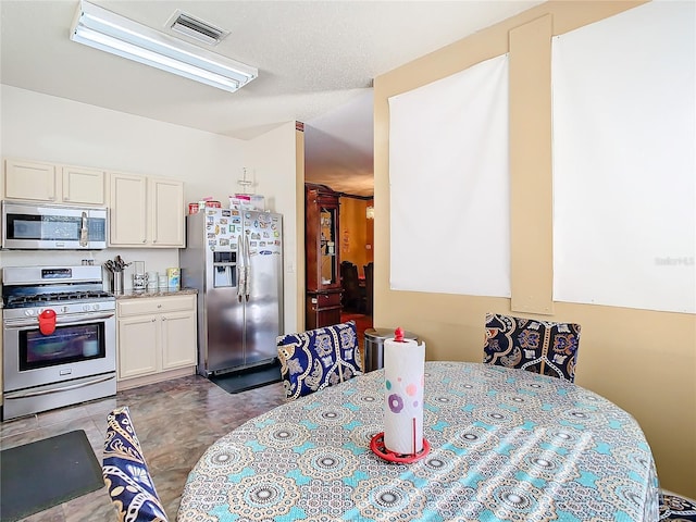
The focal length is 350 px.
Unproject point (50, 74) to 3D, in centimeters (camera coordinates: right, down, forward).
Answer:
(-260, -163, 311)

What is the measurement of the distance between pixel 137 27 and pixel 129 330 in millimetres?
2624

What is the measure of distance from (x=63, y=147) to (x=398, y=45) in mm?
3449

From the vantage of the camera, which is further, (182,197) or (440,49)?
(182,197)

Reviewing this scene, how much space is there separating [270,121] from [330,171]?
7.56 feet

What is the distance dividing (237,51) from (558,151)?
2.41 m

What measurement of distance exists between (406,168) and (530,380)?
6.38ft

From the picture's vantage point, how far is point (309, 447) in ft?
3.37

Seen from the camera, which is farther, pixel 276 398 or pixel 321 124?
pixel 321 124

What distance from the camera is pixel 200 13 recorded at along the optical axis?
2305mm

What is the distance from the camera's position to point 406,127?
2.98 meters

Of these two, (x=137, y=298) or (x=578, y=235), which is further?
(x=137, y=298)

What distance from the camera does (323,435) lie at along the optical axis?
1101 millimetres

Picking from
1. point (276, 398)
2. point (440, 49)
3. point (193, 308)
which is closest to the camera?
point (440, 49)

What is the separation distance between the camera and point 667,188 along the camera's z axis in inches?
71.2

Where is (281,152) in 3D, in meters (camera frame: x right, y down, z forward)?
(-0.84, -1.36, 4.47)

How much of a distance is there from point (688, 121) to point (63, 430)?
442 cm

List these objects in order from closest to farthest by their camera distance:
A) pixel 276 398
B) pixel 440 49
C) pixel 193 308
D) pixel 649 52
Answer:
pixel 649 52 < pixel 440 49 < pixel 276 398 < pixel 193 308

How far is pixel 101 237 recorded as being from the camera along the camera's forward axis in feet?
11.6

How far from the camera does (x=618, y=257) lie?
196 cm

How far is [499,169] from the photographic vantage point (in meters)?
2.42

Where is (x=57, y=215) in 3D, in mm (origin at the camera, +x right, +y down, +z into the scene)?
(-2719, -422, 3314)

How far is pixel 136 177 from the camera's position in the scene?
149 inches
